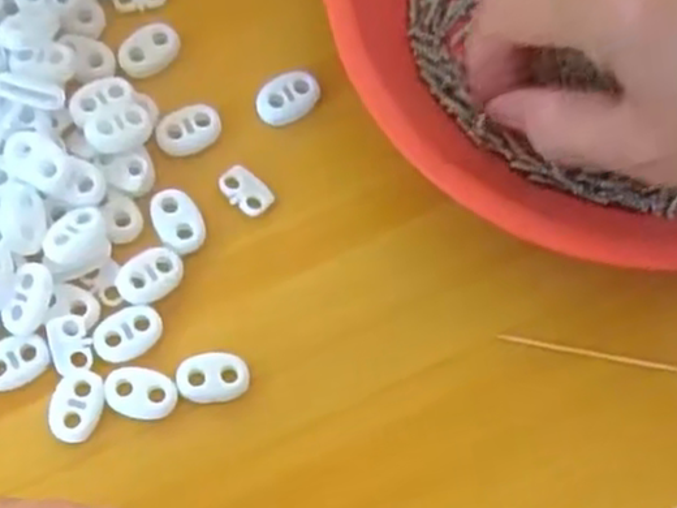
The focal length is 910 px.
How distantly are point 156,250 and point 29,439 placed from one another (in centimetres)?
7.2

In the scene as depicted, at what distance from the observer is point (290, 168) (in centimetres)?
31.1

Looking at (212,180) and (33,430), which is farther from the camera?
(212,180)

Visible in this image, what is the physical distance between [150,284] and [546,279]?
131 mm

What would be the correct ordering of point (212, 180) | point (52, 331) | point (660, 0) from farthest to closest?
point (212, 180), point (52, 331), point (660, 0)

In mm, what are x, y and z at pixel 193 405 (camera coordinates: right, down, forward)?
(-46, 47, 276)

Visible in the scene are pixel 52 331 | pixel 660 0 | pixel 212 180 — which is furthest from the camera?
pixel 212 180

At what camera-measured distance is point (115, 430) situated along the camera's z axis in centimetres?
26.9

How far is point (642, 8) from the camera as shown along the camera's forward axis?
0.808 ft

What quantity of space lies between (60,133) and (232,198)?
61mm

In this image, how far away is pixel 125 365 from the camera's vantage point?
275 millimetres

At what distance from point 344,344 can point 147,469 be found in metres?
0.073

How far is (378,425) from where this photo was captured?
279 millimetres

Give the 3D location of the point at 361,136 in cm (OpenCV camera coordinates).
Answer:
(0.5, -3.8, 31.7)

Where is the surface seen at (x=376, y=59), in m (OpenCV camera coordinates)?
(0.010, -0.061, 0.309)

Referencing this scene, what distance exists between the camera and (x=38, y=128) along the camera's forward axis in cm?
29.1

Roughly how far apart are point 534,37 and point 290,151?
84 mm

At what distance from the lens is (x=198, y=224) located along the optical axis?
29.6 centimetres

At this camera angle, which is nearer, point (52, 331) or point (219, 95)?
point (52, 331)

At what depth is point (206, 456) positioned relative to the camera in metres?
0.271

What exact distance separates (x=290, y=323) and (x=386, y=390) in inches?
1.43

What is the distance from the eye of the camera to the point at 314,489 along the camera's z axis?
0.895 ft
